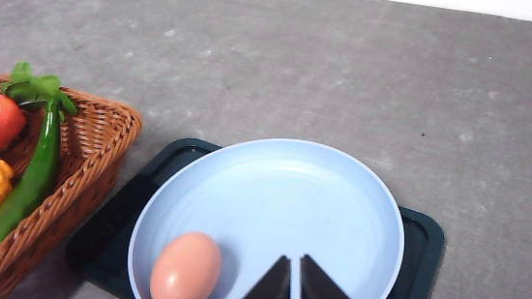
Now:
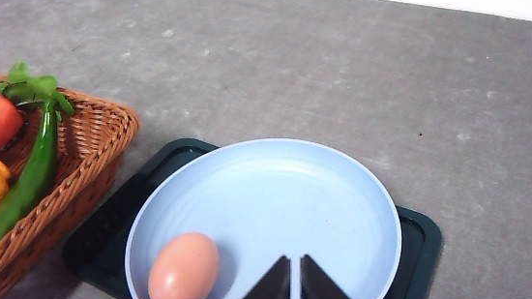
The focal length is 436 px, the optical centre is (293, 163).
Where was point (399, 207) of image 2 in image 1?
[401, 207]
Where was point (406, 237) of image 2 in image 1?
[409, 238]
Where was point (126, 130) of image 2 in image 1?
[129, 129]
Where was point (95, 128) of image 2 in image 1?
[98, 127]
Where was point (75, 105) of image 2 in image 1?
[78, 105]
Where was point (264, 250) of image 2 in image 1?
[265, 250]
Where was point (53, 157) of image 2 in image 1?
[56, 156]
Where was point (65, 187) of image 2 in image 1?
[68, 186]
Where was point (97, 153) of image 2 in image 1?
[100, 153]
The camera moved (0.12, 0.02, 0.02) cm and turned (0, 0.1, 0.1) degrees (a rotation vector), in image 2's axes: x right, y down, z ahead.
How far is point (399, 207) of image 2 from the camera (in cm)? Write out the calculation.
Same point in image 1: (401, 207)
Lens distortion: small
With the camera's turn undone = (401, 207) rotated by (0, -0.1, -0.1) degrees = (400, 207)
Parallax in x = 400 - 399 = 1 px, too small to triangulate
Estimated depth ≈ 36.5 cm
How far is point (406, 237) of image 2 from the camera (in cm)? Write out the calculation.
Same point in image 1: (409, 238)
Lens distortion: small
With the camera's turn undone = (409, 238) rotated by (0, -0.1, -0.1) degrees = (408, 238)
Parallax in x = 408 - 406 = 2 px, too small to triangulate
Estimated depth ≈ 34.8 cm
